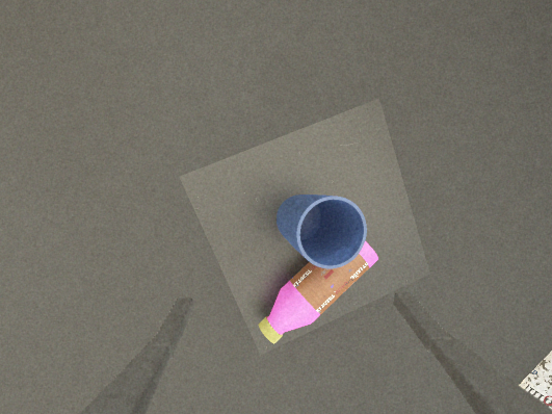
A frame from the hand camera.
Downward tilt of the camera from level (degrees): 78 degrees
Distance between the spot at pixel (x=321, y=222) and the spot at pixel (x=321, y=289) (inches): 3.4 in
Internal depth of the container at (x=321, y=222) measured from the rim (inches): 4.1 in
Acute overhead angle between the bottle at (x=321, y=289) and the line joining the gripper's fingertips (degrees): 41 degrees
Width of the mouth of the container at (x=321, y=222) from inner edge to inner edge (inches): 2.4 in
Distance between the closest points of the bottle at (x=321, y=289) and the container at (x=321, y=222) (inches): 0.4 in
